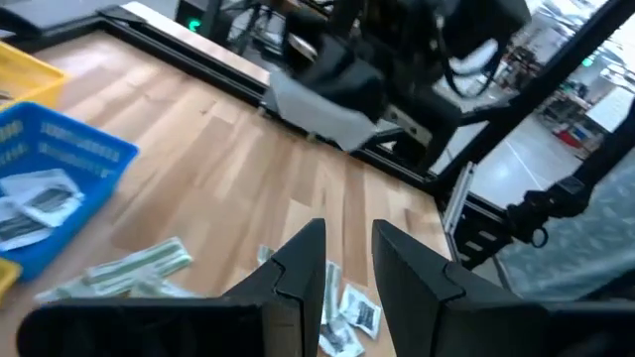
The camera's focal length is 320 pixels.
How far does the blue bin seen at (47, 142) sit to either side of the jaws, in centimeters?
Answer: 29.4 cm left
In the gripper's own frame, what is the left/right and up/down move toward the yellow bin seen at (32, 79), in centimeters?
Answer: 33.8 cm left / 4.0 cm up
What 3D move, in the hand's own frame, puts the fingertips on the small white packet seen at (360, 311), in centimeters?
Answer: 3.9 cm right / 23.0 cm down / 21.8 cm forward
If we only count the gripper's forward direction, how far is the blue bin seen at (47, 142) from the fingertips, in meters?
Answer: 0.226 m
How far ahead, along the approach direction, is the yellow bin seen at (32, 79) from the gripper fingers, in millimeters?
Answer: 281 mm
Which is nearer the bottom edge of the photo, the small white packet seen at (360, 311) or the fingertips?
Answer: the small white packet seen at (360, 311)
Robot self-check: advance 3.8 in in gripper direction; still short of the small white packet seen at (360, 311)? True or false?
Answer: true
